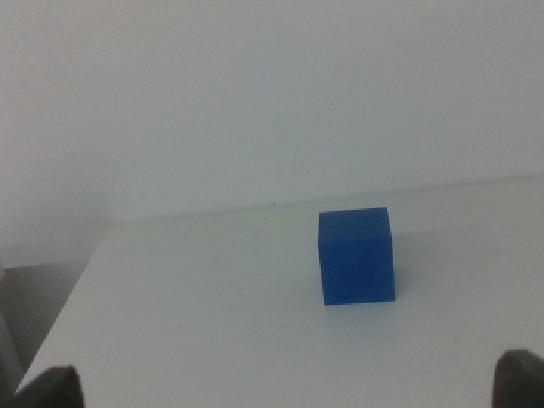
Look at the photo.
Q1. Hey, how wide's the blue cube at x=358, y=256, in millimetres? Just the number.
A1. 49

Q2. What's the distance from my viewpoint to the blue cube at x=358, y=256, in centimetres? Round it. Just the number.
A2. 46

